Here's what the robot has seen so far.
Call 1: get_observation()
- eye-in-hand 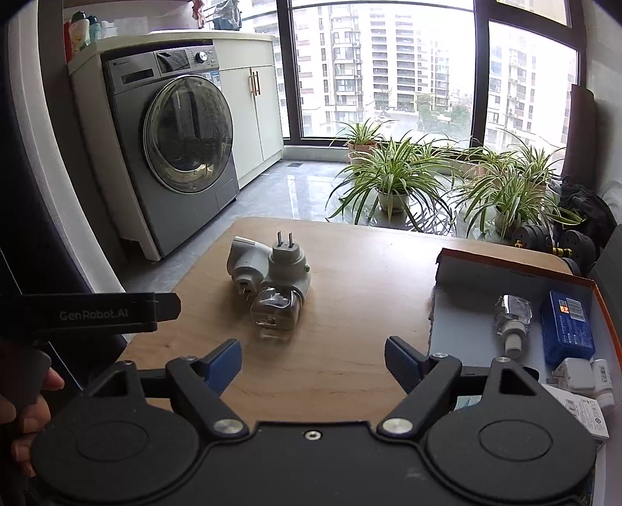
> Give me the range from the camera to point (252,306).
28.4 cm.
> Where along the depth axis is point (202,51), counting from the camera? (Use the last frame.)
87.4 cm.
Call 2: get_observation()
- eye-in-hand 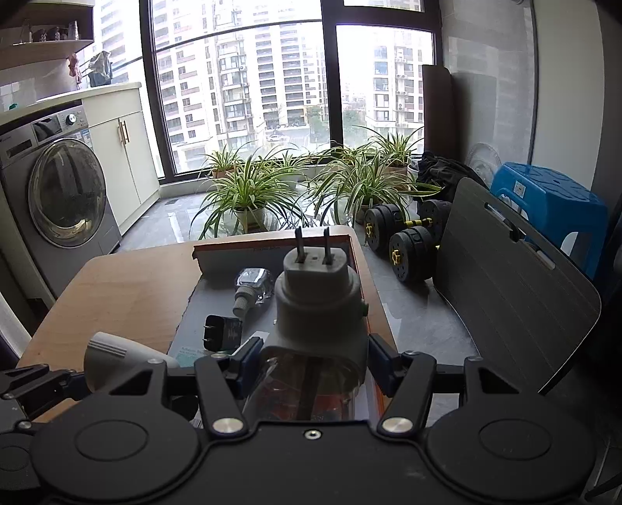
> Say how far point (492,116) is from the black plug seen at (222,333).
147.4 cm.
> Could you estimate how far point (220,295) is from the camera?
37.5 cm.
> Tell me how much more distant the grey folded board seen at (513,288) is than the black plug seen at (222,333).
25.3 cm.
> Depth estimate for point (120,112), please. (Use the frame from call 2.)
122.9 cm.
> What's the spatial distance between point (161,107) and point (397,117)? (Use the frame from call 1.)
134.7 cm.
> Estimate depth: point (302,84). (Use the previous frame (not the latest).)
160.4 cm.
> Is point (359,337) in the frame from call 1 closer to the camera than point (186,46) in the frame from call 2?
Yes.
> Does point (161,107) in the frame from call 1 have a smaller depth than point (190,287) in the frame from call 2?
No.
